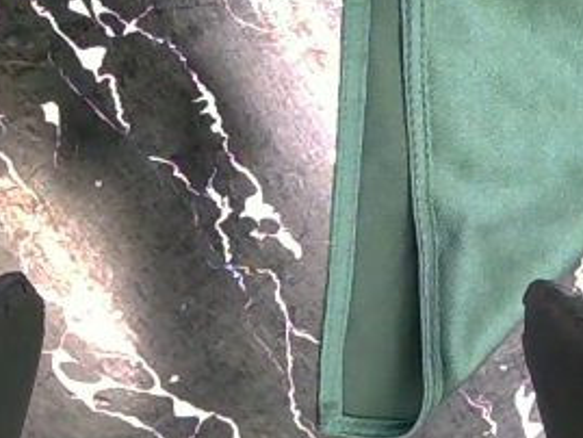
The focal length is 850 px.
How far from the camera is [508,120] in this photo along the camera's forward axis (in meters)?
0.281

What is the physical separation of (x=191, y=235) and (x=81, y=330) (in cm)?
4.7

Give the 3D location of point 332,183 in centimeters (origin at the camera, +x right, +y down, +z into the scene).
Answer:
(1.3, -1.2, 27.7)

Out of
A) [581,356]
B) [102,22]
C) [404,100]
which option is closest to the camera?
[581,356]

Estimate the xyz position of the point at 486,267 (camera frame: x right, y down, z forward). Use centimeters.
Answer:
(6.7, 1.7, 28.9)

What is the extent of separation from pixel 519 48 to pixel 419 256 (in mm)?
76

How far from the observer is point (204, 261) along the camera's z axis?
0.277m

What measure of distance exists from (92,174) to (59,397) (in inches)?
2.98

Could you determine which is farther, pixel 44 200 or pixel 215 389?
pixel 215 389

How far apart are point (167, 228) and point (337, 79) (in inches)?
2.84

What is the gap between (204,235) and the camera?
27.4 cm

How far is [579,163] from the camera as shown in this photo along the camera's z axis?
0.290 metres

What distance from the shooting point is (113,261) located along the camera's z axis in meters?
0.271

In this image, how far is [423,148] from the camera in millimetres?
278

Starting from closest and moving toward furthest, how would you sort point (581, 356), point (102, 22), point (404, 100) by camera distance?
1. point (581, 356)
2. point (102, 22)
3. point (404, 100)

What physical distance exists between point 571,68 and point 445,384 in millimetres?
115

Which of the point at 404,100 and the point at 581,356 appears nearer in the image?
the point at 581,356

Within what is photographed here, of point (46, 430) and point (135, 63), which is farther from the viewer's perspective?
point (46, 430)

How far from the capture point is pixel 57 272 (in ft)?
0.883

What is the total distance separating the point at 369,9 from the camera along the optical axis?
10.43 inches

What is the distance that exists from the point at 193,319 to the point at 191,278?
0.014 meters

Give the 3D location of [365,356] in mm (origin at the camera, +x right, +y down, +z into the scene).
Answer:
(25, 47, 293)

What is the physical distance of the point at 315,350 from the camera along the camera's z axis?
11.45 inches
